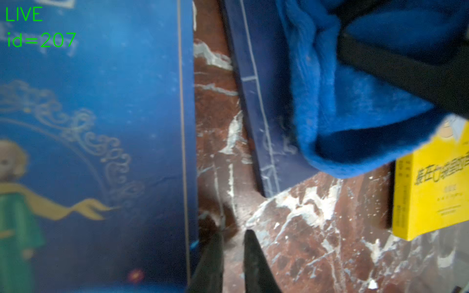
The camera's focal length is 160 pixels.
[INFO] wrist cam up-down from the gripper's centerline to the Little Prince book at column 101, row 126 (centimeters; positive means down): -6.2
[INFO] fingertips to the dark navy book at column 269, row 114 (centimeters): 7.1
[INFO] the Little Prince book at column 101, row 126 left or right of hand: left
